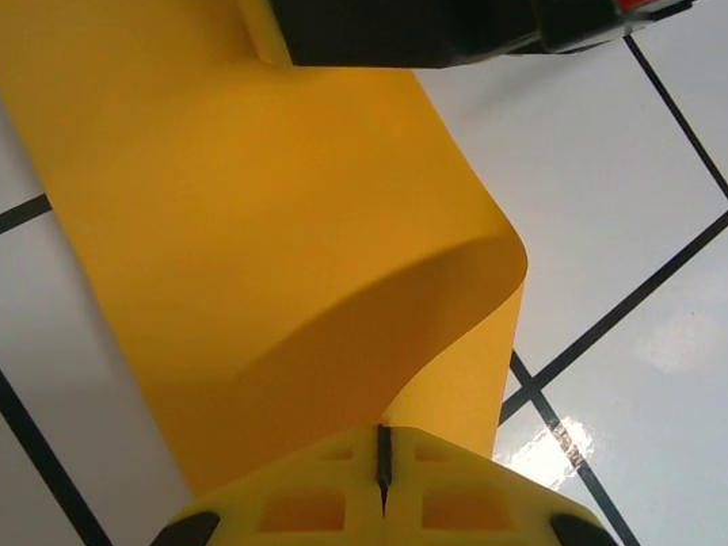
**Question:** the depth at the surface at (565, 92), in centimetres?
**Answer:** It's 16.1 centimetres away.

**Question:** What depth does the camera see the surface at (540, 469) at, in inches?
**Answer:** The depth is 5.4 inches.

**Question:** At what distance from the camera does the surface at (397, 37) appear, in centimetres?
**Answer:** The camera is 8.8 centimetres from the surface at (397, 37).

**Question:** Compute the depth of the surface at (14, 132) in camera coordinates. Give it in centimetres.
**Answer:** It's roughly 11.8 centimetres from the lens.

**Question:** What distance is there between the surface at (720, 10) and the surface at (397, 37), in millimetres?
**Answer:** Straight line: 168 millimetres.

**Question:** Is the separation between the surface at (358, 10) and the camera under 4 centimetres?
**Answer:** no

